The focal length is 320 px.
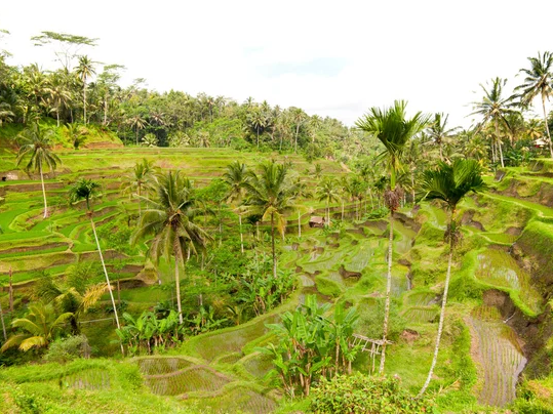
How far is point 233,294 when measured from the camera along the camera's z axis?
2850 centimetres

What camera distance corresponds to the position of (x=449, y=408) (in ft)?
37.6

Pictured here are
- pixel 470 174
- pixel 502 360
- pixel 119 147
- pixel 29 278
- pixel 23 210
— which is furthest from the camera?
pixel 119 147

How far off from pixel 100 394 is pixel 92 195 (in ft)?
50.2

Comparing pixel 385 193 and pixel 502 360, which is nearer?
pixel 385 193

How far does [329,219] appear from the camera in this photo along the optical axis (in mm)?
60137

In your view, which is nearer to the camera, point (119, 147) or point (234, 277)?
point (234, 277)

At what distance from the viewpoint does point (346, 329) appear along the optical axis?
1425 centimetres

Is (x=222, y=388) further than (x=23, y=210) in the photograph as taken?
No

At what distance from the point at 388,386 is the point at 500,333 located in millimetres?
11031

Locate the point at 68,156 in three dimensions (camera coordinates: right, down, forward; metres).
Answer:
(-36.32, -8.87, 55.99)

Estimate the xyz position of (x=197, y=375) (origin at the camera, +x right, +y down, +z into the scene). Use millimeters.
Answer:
(-4149, 8888, 16718)

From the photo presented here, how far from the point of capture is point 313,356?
1421 cm

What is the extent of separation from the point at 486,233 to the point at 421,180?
1953 cm

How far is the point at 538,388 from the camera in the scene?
1049cm

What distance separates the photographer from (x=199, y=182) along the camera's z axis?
58.3 metres

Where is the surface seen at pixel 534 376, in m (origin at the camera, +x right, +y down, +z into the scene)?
(10.25, 6.76, 12.29)

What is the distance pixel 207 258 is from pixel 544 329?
74.7 feet

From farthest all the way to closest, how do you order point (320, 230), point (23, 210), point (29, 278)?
point (320, 230), point (23, 210), point (29, 278)

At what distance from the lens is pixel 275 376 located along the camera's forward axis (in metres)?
15.2

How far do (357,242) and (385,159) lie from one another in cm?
3323

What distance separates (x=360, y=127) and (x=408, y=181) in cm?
4845

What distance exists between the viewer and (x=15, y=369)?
1320cm
